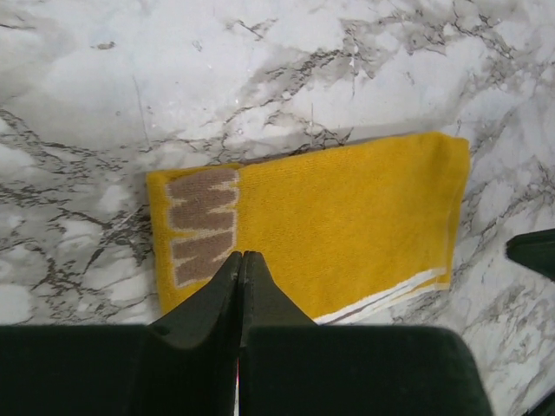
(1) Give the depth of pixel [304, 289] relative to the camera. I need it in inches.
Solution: About 9.9 inches.
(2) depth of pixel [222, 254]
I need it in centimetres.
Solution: About 20.7 centimetres.
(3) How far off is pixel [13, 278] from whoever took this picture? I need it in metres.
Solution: About 0.165 metres.
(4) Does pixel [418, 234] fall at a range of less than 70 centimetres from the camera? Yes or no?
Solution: Yes.
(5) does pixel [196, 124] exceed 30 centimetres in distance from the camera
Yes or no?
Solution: No.
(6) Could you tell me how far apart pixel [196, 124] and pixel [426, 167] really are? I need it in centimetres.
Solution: About 18.5 centimetres.
